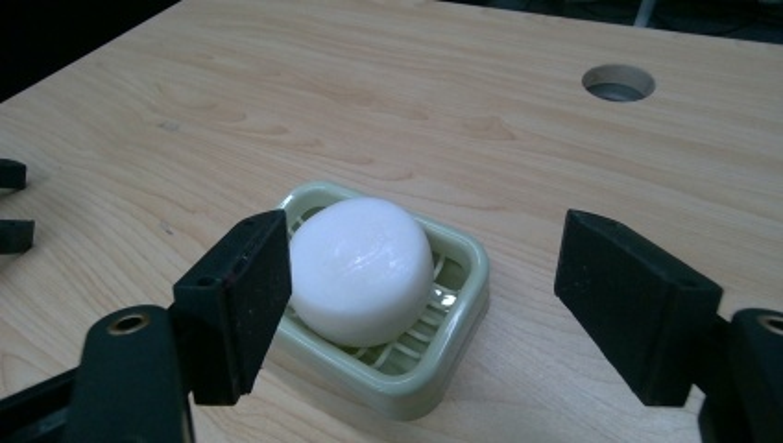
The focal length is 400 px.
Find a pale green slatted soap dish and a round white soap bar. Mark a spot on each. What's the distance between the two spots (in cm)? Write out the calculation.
Pale green slatted soap dish: at (379, 373), depth ≈ 15.9 cm
Round white soap bar: at (361, 246), depth ≈ 17.3 cm
Difference in the image plane ≈ 5.0 cm
Depth difference = 17.3 − 15.9 = 1.4 cm
Straight-line distance = √(difference in the image plane² + depth difference²) = √(5.0² + 1.4²) = 5.2 cm
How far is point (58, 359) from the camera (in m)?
0.221
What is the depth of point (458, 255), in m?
0.193
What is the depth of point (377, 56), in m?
0.374
